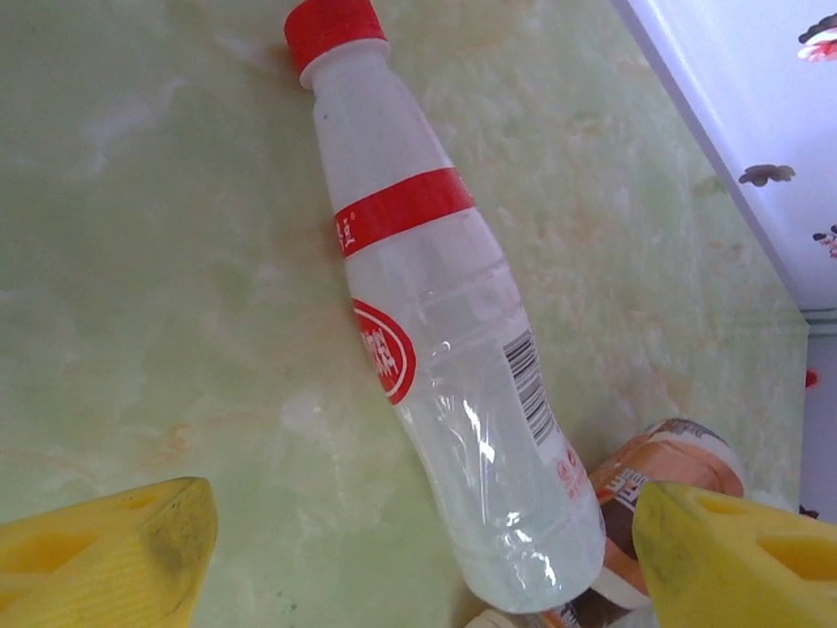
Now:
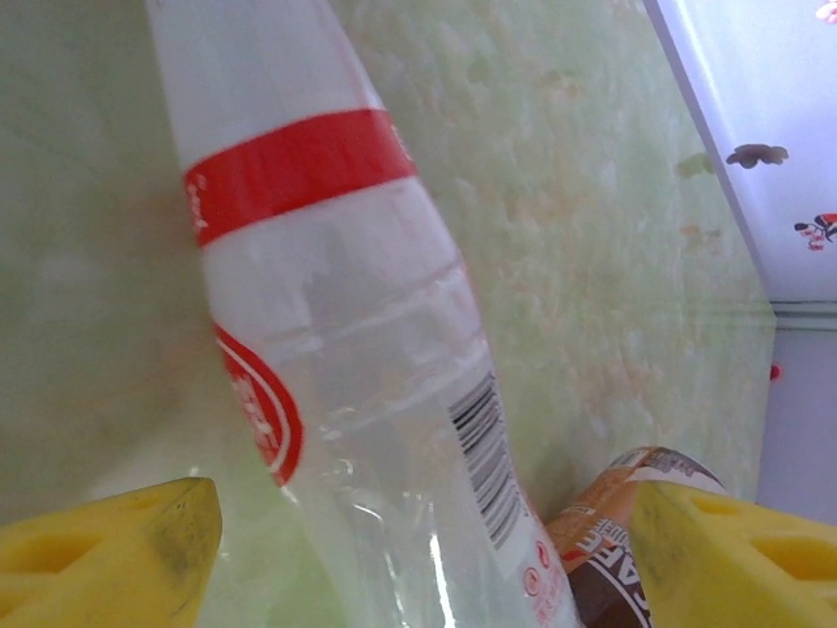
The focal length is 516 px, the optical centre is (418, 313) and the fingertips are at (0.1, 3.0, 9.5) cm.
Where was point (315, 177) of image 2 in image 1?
[416, 210]
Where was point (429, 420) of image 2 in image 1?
[491, 354]
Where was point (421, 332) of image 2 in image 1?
[484, 301]
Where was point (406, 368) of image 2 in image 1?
[475, 322]
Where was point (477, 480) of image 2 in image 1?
[523, 396]
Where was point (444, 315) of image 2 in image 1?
[497, 291]
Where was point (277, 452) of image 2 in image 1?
[398, 377]
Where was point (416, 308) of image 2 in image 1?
[480, 286]
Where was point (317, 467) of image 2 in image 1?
[423, 385]
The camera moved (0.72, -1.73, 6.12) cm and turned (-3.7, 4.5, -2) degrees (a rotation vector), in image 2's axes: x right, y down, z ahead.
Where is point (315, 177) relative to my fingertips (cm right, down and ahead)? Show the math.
Same point in image 1: (416, 210)
Lens distortion: small
Corrected for the turn = (416, 210) rotated by (3.7, -4.5, 2) degrees = (379, 174)
Parallax in x = 379 − 315 = 64 px
Pixels from centre = 379 − 418 = -39 px
Depth = (focal length × move right − pixels from centre × move ahead) ÷ parallax = (516 × 0.72 − (-39) × 6.12) ÷ 64 = (371.52 − (-238.68)) ÷ 64 = 610.2 ÷ 64 = 9.5 cm
Right of the camera = (x − centre x) × depth ÷ focal length = (315 − 418) × 9.5 ÷ 516 = -1.9 cm
Down from the camera = (y − centre y) × depth ÷ focal length = (177 − 313) × 9.5 ÷ 516 = -2.5 cm
From the fingertips = (right, down, depth) − fingertips = (-1.9, -2.5, 9.5) − (0.1, 3.0, 9.5) = (-2.0, -5.5, 0.0) cm
Would closing now pinch that exact spot? no
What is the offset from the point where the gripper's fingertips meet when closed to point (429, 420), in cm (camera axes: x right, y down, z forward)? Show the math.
Same point in image 1: (491, 354)
Lens distortion: small
Corrected for the turn = (491, 354) rotated by (3.7, -4.5, 2) degrees = (449, 322)
Parallax in y = 322 − 420 = -98 px
Pixels from centre = 322 − 313 = 9 px
Depth = (focal length × move down − pixels from centre × move ahead) ÷ parallax = (516 × (-1.73) − 9 × 6.12) ÷ (-98) = (-892.68 − 55.08) ÷ (-98) = -947.76 ÷ (-98) = 9.7 cm
Right of the camera = (x − centre x) × depth ÷ focal length = (429 − 418) × 9.7 ÷ 516 = 0.2 cm
Down from the camera = (y − centre y) × depth ÷ focal length = (420 − 313) × 9.7 ÷ 516 = 2.0 cm
From the fingertips = (right, down, depth) − fingertips = (0.2, 2.0, 9.7) − (0.1, 3.0, 9.5) = (0.1, -1.0, 0.2) cm
Would closing now pinch that exact spot? maybe
